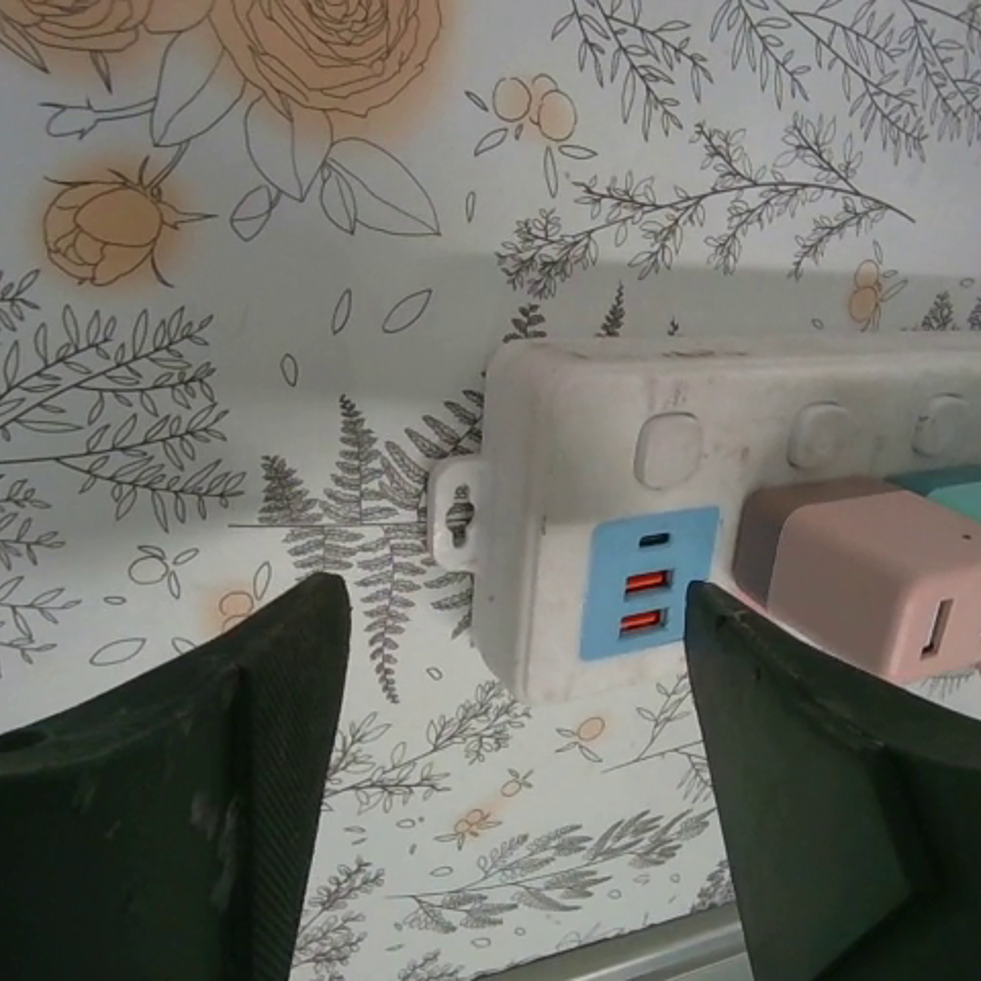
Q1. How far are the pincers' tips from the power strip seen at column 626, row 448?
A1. Estimated at 0.038 metres.

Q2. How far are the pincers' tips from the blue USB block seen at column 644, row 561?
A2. Estimated at 0.038 metres.

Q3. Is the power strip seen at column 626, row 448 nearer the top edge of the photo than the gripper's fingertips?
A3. Yes.

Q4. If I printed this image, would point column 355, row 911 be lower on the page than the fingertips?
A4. Yes.

